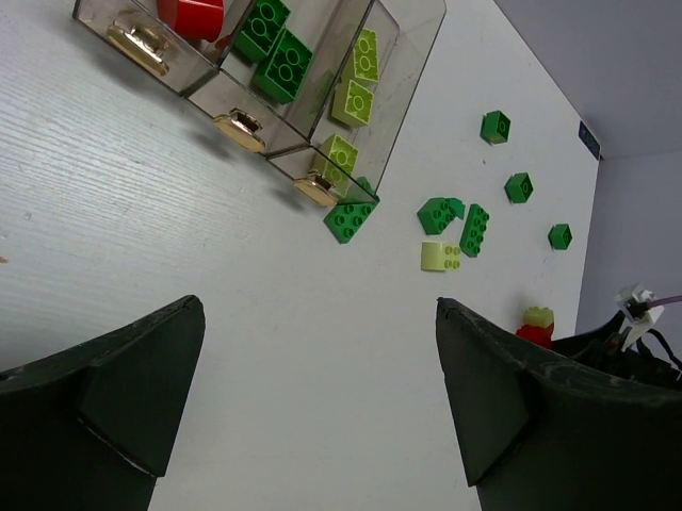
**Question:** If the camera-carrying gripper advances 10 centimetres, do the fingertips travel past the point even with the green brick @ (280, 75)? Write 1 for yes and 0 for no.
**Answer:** 0

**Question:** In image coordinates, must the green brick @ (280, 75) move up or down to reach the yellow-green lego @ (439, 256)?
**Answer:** Down.

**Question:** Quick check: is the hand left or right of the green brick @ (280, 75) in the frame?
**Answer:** Right.

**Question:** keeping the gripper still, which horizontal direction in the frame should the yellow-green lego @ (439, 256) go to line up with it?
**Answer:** Left.

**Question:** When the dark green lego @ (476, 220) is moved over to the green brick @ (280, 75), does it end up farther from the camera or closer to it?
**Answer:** Closer.

